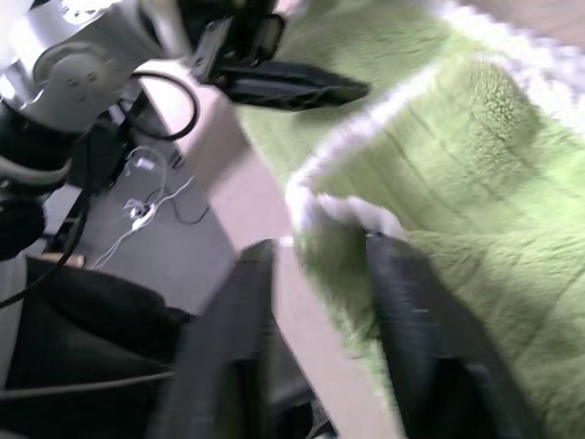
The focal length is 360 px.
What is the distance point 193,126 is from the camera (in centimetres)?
29.8

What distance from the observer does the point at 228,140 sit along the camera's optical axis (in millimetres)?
262

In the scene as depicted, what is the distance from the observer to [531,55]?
12.9 cm

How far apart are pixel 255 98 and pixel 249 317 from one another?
0.14 m

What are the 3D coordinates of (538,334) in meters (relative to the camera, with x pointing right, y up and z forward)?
(0.059, -0.028, 0.087)

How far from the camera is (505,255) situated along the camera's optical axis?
0.335ft

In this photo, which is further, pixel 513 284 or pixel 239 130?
pixel 239 130

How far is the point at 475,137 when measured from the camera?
12.3cm

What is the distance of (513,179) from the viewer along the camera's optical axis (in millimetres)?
115

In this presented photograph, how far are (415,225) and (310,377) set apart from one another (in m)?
0.09

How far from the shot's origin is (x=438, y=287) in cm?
7.2

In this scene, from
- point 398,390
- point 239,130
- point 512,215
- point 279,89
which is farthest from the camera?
point 239,130

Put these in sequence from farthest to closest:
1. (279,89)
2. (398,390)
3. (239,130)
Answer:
(239,130) → (279,89) → (398,390)

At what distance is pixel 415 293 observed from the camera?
69 mm

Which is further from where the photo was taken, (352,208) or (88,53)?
(88,53)

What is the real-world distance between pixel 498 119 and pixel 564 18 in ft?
0.17

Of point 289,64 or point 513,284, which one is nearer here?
point 513,284

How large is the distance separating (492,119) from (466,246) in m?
0.05

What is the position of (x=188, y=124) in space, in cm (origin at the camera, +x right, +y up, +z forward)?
(-8.6, 8.0, 30.0)

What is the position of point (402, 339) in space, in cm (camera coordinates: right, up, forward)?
(2.1, -2.3, 6.8)

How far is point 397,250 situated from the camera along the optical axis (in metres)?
0.08

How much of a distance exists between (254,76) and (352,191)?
8.4cm
